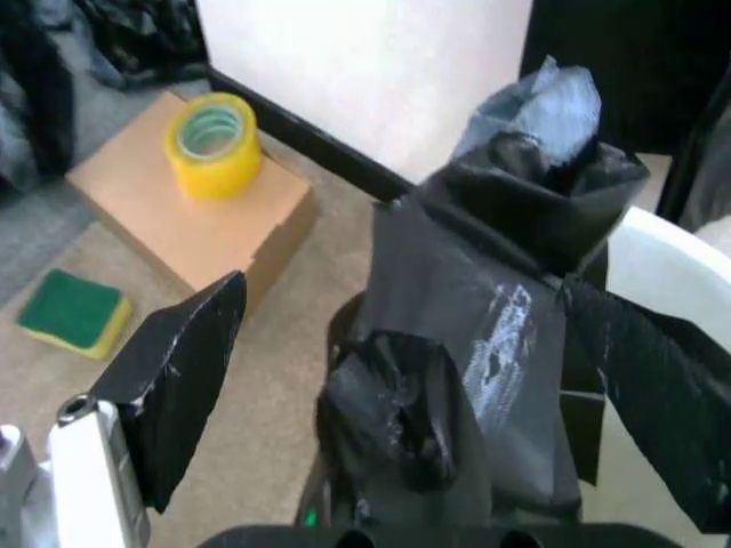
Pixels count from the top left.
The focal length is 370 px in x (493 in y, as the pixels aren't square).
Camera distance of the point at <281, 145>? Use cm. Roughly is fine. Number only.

62

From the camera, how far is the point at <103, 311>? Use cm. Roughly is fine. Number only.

46

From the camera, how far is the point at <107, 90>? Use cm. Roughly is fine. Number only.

68

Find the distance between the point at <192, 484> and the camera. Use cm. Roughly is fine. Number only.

39

